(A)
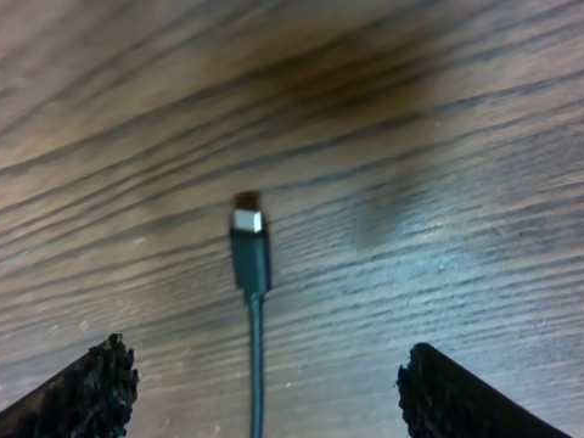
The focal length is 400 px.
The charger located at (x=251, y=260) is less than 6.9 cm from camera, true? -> No.
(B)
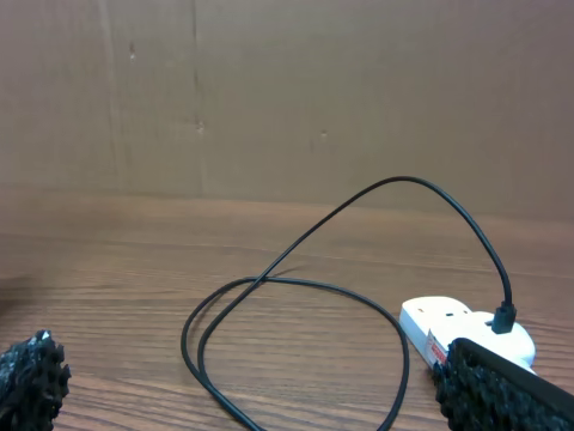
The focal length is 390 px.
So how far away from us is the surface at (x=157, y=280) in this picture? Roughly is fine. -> About 43 cm.
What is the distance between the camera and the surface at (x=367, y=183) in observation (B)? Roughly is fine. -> Depth: 62 cm.
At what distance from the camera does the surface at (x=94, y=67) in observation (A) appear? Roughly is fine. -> 10 cm from the camera.
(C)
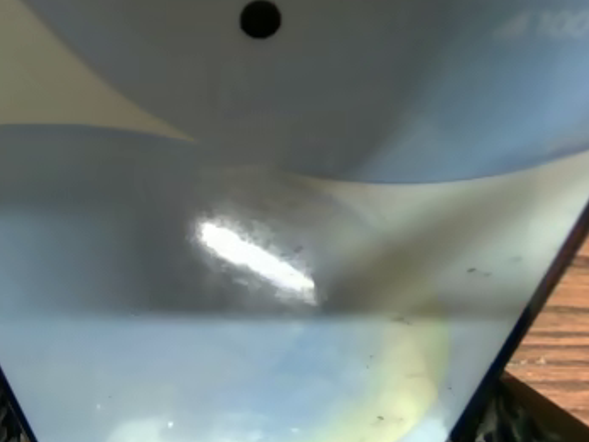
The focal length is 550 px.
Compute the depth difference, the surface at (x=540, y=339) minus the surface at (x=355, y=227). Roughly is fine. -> The gap is 4 cm.
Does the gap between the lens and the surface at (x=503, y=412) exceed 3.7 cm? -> Yes.
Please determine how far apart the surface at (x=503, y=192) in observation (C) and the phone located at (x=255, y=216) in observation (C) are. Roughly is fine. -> About 3 cm.
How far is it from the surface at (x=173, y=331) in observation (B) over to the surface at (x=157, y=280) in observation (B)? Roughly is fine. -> Roughly 9 cm.
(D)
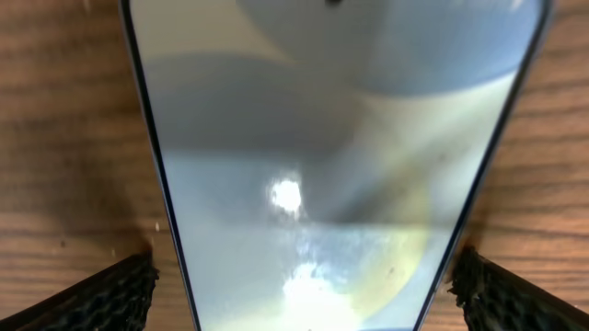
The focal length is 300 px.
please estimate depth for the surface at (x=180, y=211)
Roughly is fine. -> Estimated at 9 cm.
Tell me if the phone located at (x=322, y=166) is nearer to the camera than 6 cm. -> No.
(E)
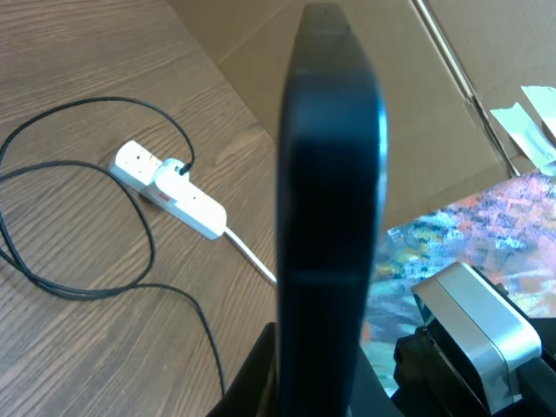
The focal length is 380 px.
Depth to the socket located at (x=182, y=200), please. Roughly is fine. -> Close to 60 cm.
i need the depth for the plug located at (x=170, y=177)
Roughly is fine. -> Looks like 56 cm.
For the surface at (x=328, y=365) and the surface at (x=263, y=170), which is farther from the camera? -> I'd go with the surface at (x=263, y=170).
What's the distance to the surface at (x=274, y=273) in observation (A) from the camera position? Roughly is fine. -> 13 cm or so.
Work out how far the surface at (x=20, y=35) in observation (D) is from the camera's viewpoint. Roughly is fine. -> It's 6 cm away.
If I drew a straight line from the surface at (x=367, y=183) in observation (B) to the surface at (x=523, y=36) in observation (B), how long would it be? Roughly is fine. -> Estimated: 27 cm.
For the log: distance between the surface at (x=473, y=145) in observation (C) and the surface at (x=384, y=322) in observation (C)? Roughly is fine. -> The distance is about 3 cm.
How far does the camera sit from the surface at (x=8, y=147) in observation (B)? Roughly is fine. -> I'd estimate 63 cm.
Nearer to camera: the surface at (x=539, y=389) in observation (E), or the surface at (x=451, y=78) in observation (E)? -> Should be the surface at (x=539, y=389) in observation (E).
